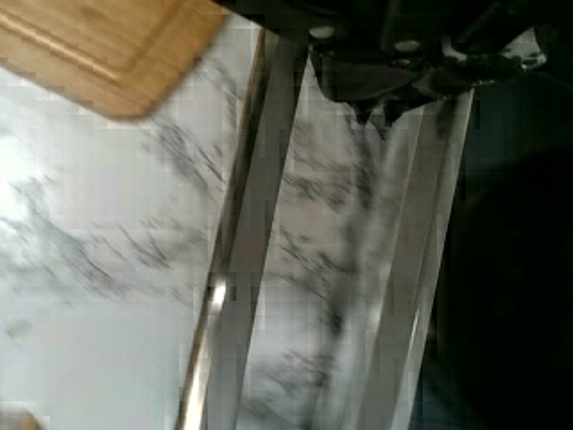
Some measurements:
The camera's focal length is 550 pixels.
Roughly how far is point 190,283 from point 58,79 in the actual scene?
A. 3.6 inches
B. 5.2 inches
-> B
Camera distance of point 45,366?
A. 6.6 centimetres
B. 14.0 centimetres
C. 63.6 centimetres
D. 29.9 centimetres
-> D
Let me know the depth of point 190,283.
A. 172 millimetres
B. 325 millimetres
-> B
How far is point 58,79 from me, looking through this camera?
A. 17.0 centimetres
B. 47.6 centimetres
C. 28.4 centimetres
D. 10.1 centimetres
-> C
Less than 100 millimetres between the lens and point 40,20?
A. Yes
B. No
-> B
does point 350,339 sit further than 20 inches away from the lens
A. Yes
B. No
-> B
